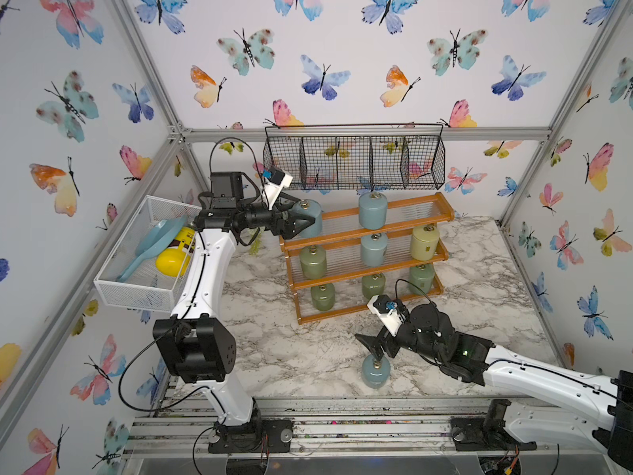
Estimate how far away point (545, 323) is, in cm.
100.3
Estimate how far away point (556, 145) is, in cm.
96.1
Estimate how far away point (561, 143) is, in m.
0.936
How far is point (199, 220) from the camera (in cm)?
56.9
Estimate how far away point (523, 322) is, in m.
0.960
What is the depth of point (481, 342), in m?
0.569
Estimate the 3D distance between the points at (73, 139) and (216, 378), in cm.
59.1
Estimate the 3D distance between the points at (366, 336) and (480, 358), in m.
0.238
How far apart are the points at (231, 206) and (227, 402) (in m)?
0.386
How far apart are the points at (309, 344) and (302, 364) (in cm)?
6.1
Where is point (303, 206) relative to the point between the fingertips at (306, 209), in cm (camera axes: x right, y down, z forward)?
-0.7, -0.7, -0.5
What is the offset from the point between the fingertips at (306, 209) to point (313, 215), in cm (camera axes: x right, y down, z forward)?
2.0, 1.4, -0.8
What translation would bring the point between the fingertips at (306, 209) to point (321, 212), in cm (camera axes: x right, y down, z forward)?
3.7, 0.6, -0.3
